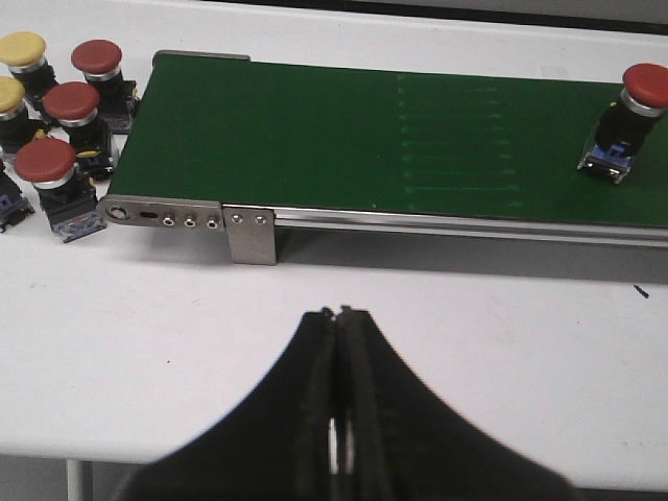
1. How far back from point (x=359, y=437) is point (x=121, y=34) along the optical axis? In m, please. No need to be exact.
0.47 meters.
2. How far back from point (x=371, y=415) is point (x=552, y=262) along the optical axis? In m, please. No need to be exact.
0.33 meters.
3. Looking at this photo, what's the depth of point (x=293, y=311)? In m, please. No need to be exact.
0.37 meters.
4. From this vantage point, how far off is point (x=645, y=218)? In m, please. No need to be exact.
0.35 meters.
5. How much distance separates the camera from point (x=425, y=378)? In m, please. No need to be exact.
0.35 meters.
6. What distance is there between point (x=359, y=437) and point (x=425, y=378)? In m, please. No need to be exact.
0.29 meters.
